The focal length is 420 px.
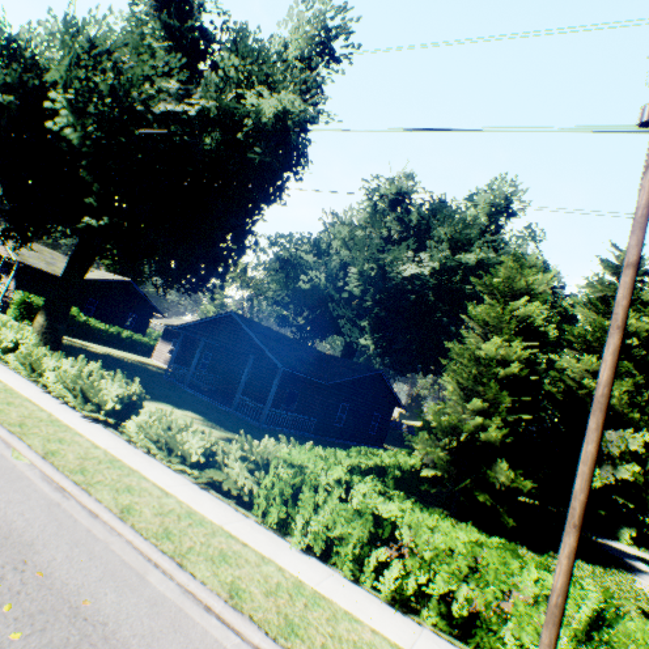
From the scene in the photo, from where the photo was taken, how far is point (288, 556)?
851cm

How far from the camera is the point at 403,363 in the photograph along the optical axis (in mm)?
43864

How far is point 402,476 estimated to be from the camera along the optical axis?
57.5 feet

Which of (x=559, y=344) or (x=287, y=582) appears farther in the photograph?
(x=559, y=344)

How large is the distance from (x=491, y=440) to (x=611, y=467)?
21521 millimetres

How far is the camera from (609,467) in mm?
33381

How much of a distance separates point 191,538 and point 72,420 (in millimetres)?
6417

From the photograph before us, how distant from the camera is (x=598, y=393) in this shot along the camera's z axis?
6.99 metres

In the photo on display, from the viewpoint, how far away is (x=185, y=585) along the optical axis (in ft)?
20.9

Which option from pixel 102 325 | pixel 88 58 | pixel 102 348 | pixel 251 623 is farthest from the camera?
pixel 102 325

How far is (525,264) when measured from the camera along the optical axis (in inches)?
775

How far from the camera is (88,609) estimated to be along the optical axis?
5.14m

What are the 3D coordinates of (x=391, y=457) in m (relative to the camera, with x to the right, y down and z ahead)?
(2.35, 4.72, 15.58)

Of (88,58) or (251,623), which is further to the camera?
(88,58)

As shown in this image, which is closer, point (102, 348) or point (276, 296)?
point (102, 348)

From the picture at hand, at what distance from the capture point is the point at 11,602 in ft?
15.6

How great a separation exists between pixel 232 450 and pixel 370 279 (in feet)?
82.7

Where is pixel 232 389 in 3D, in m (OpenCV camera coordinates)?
(-7.23, 4.93, 32.28)

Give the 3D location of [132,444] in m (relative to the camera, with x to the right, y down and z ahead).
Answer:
(-5.46, 3.36, 11.73)

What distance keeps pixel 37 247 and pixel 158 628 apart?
41721mm

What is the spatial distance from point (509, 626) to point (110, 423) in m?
11.4

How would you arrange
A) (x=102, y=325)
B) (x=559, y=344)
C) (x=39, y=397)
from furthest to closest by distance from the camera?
1. (x=559, y=344)
2. (x=102, y=325)
3. (x=39, y=397)

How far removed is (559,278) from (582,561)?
48.7 meters
